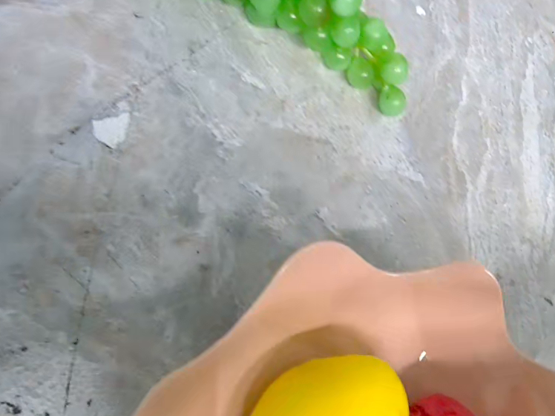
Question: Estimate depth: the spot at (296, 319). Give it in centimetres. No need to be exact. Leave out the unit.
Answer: 24

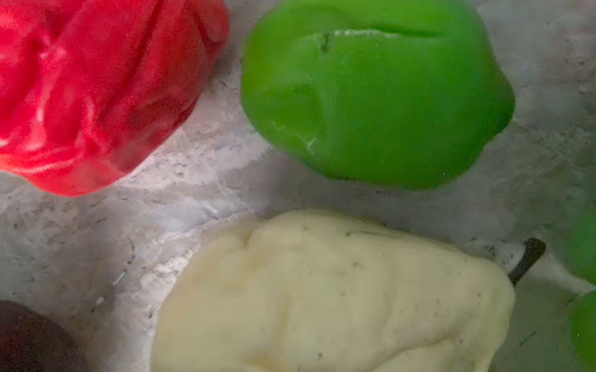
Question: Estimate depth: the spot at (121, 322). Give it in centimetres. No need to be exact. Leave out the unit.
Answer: 16

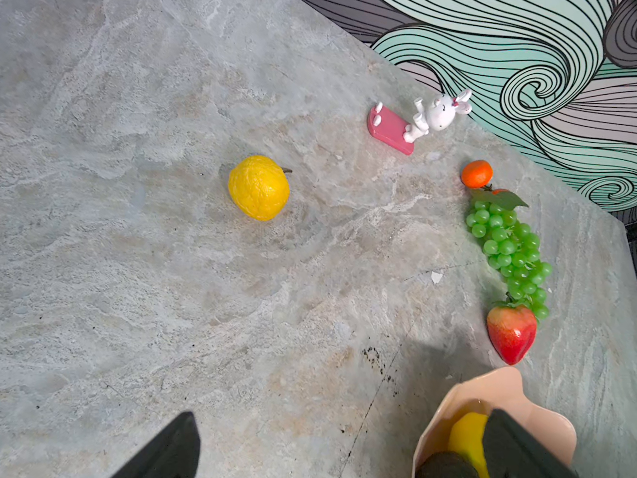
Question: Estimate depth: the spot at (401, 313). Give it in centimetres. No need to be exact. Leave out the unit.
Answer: 37

